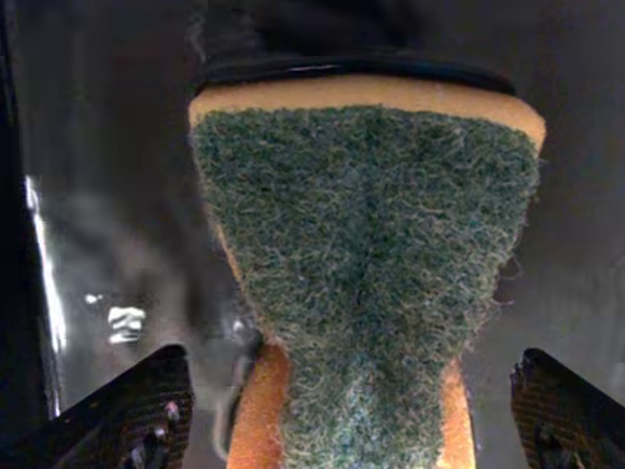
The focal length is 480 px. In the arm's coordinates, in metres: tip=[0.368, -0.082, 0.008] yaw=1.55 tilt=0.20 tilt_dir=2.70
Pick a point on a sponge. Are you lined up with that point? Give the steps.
Sponge: at (364, 263)
Where the gripper would land: (348, 373)
Gap right in the image ≈ 0.002 m
Gap up in the image ≈ 0.025 m
Image right, in the arm's axes = (cos(yaw), sin(yaw)) = (cos(1.55), sin(1.55)) = (0.021, 1.000)
Image up, in the arm's axes = (-sin(yaw), cos(yaw)) = (-1.000, 0.021)
Move = gap right × image right + gap up × image up = 0.002 × (0.021, 1.000) + 0.025 × (-1.000, 0.021) = (-0.025, 0.003) m
New position = tip + move = (0.368, -0.082) + (-0.025, 0.003) = (0.343, -0.079) m
Distance to move = √((-0.025)² + 0.003²) = 0.025 m
Lined up (within 0.02 m)? 0.025 ≥ 0.02, so no
